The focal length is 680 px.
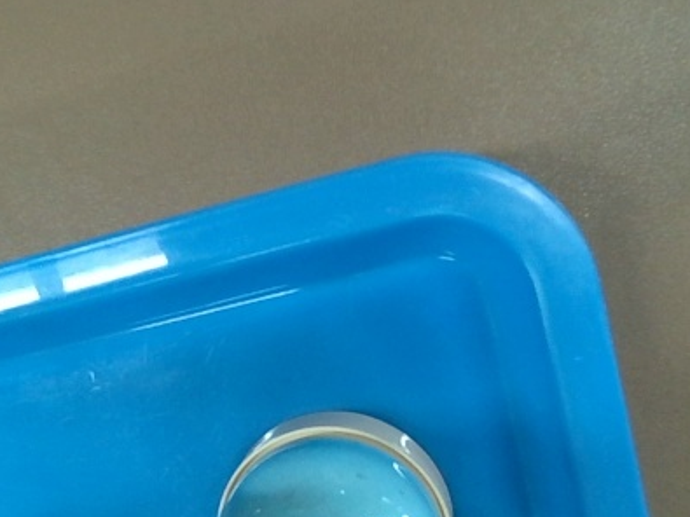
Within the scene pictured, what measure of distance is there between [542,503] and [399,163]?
0.097 meters

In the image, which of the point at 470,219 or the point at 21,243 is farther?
the point at 21,243

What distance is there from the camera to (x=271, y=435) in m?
0.182

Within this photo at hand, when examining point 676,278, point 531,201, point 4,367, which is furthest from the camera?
point 4,367

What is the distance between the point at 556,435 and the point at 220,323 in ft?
0.307

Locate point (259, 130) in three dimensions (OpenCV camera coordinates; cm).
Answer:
(-2.3, -3.5, 18.8)

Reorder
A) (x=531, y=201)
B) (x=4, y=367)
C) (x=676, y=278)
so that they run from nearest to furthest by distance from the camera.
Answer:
(x=531, y=201) < (x=676, y=278) < (x=4, y=367)

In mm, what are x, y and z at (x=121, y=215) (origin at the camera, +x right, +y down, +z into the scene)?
(-63, -12, 195)

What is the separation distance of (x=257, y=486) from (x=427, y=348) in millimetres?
57

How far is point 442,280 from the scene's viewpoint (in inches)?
7.02

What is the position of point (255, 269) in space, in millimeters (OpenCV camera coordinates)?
(-21, 3, 165)

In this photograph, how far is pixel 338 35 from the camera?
0.603ft

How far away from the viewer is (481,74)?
17.9cm

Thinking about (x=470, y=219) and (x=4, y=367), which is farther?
(x=4, y=367)

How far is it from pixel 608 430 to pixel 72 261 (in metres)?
0.129

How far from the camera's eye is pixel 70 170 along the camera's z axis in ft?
0.646

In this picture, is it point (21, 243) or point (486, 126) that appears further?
point (21, 243)

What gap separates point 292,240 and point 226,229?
0.050 feet

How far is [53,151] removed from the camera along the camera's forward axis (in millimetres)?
197

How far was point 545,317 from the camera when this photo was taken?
0.486 ft

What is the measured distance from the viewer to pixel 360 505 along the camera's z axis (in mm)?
153

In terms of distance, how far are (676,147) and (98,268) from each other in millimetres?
146

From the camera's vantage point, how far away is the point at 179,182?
0.631ft
